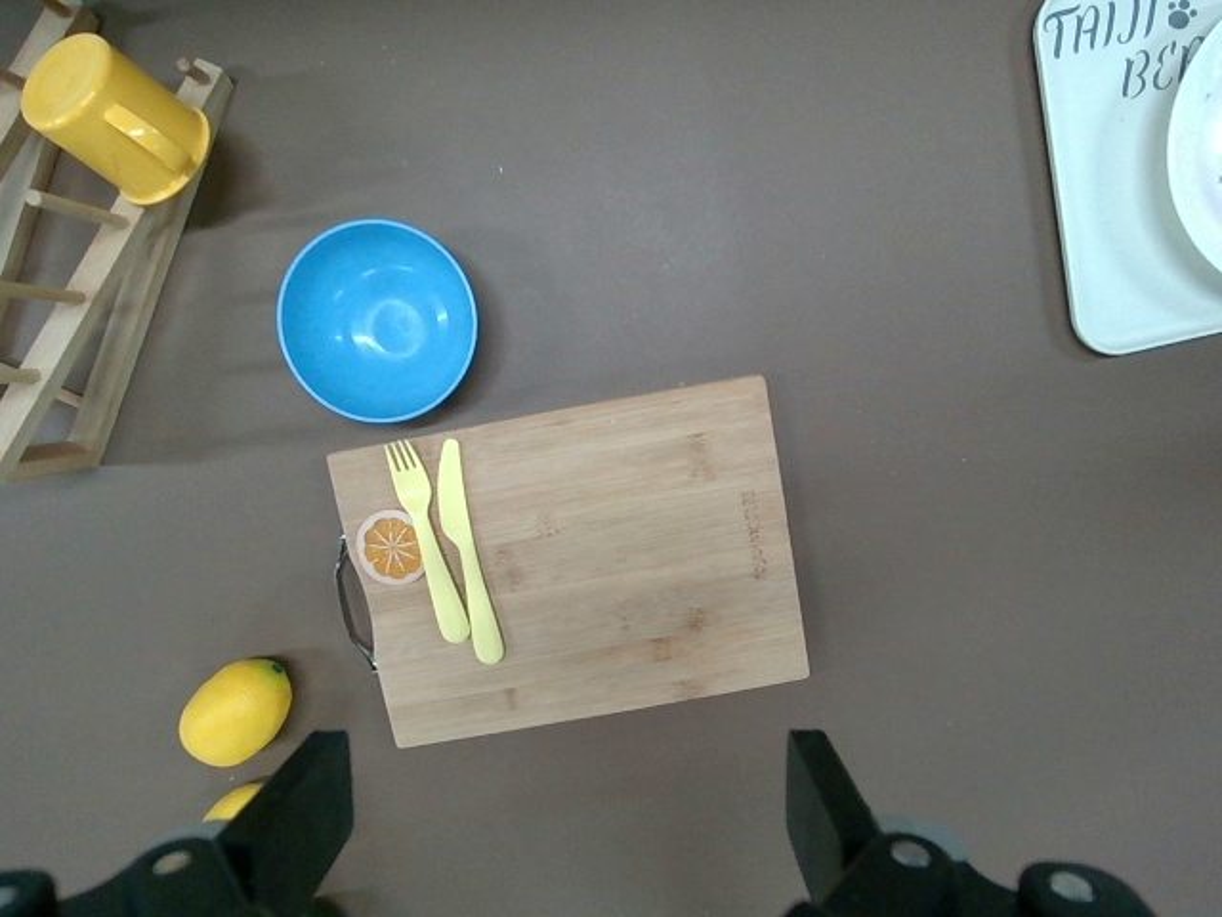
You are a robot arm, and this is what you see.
What's the actual width across the orange seen at (388, 549)?
a: 4.8 cm
b: 2.4 cm
Answer: a: 4.8 cm
what's the real distance the cutting board seen at (631, 524) to the orange seen at (388, 549)
a: 18.3 cm
b: 10.3 cm
Answer: a: 18.3 cm
What's the range from the camera to the cutting board?
a: 118.1 cm
b: 55.4 cm
Answer: b: 55.4 cm
